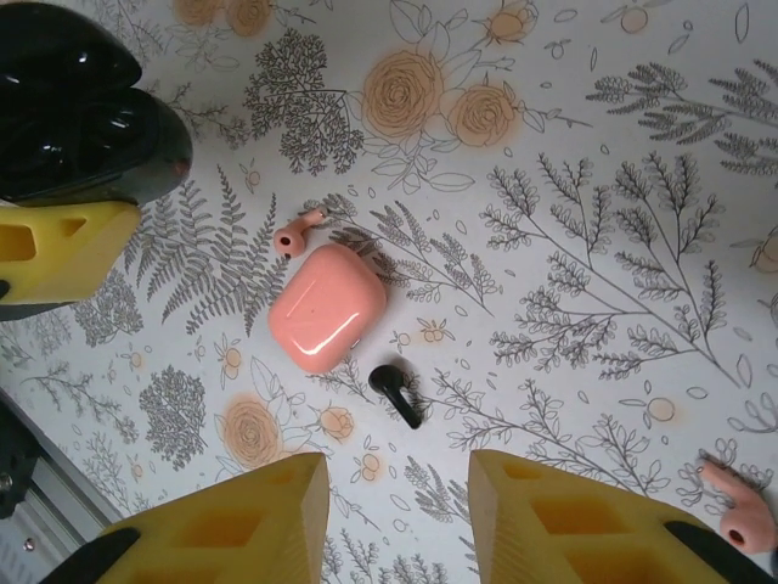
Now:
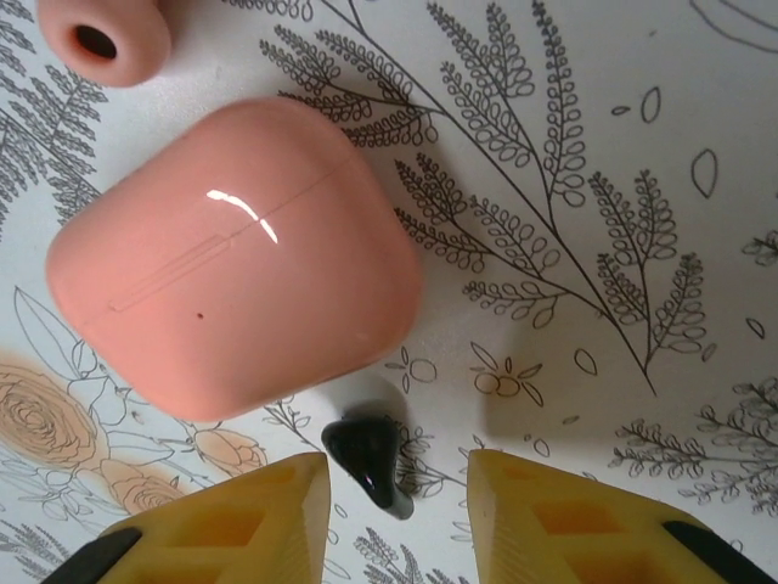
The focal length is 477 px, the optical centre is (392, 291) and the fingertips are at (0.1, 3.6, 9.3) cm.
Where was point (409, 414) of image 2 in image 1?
[405, 365]
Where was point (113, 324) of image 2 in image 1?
[288, 323]
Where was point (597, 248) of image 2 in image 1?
[442, 263]
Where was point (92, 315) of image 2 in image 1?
[281, 325]
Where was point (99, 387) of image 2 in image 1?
[280, 401]
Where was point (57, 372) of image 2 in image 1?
[263, 398]
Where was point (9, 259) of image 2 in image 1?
[251, 343]
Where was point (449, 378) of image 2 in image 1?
[414, 339]
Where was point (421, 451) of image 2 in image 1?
[416, 386]
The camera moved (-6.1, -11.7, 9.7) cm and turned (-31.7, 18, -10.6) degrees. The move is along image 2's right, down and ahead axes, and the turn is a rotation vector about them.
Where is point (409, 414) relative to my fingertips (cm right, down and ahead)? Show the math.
Same point in image 1: (405, 365)
Lens distortion: small
With the camera's turn undone = (405, 365) rotated by (31.7, -18, 10.6) degrees = (254, 71)
Parallax in y = 71 - 414 = -343 px
Pixels from centre = 71 - 291 = -220 px
Depth = (focal length * move down - pixels from centre * move ahead) / parallax = (477 * (-11.7) - (-220) * 9.7) / (-343) = (-5580.9 - (-2134)) / (-343) = -3446.9 / (-343) = 10.0 cm
Right of the camera = (x - centre x) * depth / focal length = (409 - 392) * 10.0 / 477 = 0.4 cm
Down from the camera = (y - centre y) * depth / focal length = (414 - 291) * 10.0 / 477 = 2.6 cm
Offset = (right, down, depth) - fingertips = (0.4, 2.6, 10.0) - (0.1, 3.6, 9.3) = (0.3, -1.0, 0.7) cm
Would the fingertips close on that exact spot? maybe
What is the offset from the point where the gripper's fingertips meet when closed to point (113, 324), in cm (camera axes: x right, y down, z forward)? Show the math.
Same point in image 1: (288, 323)
Lens distortion: small
With the camera's turn undone = (288, 323) rotated by (31.7, -18, 10.6) degrees = (102, -25)
Parallax in y = -25 - 324 = -349 px
Pixels from centre = -25 - 291 = -316 px
Depth = (focal length * move down - pixels from centre * move ahead) / parallax = (477 * (-11.7) - (-316) * 9.7) / (-349) = (-5580.9 - (-3065.2)) / (-349) = -2515.7 / (-349) = 7.2 cm
Right of the camera = (x - centre x) * depth / focal length = (113 - 392) * 7.2 / 477 = -4.2 cm
Down from the camera = (y - centre y) * depth / focal length = (324 - 291) * 7.2 / 477 = 0.5 cm
Offset = (right, down, depth) - fingertips = (-4.2, 0.5, 7.2) - (0.1, 3.6, 9.3) = (-4.3, -3.1, -2.1) cm
Would the fingertips close on that exact spot? no
